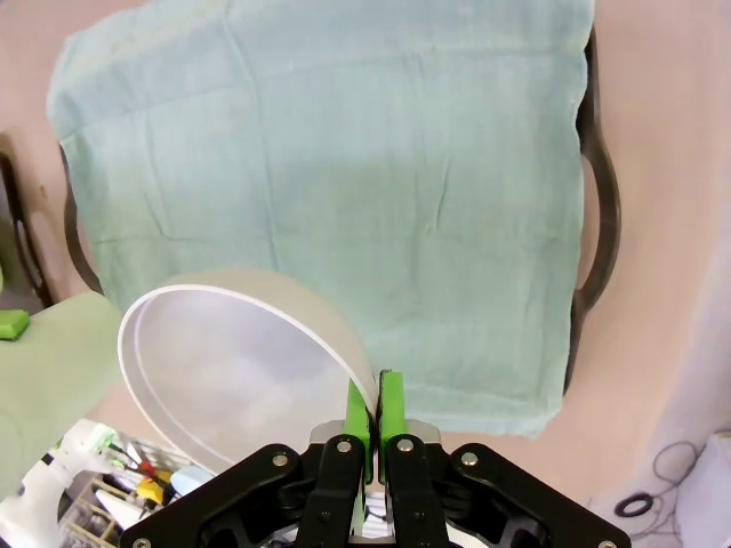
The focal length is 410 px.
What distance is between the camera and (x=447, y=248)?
25.8 centimetres

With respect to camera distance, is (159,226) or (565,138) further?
(159,226)

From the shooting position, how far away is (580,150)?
0.667ft

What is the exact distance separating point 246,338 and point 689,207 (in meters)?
0.275

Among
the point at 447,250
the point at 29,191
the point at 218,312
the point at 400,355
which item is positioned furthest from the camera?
the point at 29,191

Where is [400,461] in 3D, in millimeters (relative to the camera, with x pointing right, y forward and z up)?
(8, 99, -46)

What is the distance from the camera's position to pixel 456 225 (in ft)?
0.821

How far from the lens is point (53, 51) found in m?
0.256

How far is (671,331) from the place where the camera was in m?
0.256

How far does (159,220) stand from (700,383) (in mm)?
1797

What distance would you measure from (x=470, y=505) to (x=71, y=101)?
0.363m

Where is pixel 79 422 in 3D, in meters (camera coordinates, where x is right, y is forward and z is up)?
(-0.631, 0.721, -0.308)

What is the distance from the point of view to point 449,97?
0.700 ft

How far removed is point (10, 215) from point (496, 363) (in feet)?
1.642

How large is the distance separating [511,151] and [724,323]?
1499mm

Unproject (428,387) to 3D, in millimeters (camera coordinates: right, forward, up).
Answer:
(45, 300, -78)

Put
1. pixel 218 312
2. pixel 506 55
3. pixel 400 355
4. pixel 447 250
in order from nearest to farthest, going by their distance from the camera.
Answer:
pixel 218 312 → pixel 506 55 → pixel 447 250 → pixel 400 355

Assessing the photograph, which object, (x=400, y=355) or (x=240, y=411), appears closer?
(x=240, y=411)

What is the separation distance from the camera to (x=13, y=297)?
1.418 feet

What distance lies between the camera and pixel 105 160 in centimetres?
28.4

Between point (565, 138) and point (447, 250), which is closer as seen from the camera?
point (565, 138)

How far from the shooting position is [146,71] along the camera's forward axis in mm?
231
